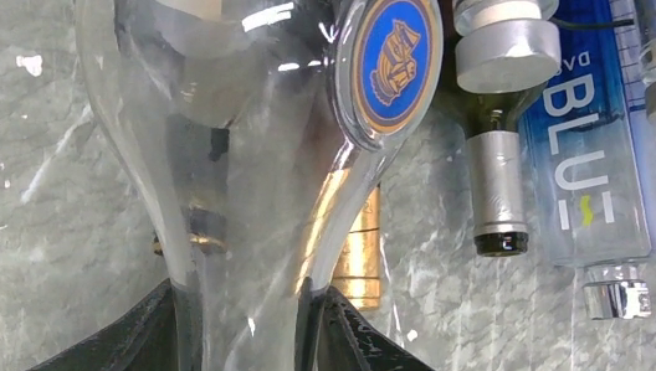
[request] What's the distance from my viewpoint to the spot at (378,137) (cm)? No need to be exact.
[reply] 11 cm, roughly.
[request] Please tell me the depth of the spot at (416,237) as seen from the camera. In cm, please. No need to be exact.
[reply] Approximately 35 cm.
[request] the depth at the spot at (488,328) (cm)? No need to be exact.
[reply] Around 36 cm.
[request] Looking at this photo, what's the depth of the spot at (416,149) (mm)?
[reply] The camera is 362 mm from the spot at (416,149).
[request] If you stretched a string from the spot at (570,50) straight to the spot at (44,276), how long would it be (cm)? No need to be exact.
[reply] 33 cm or so.
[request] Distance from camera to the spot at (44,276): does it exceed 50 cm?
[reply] no
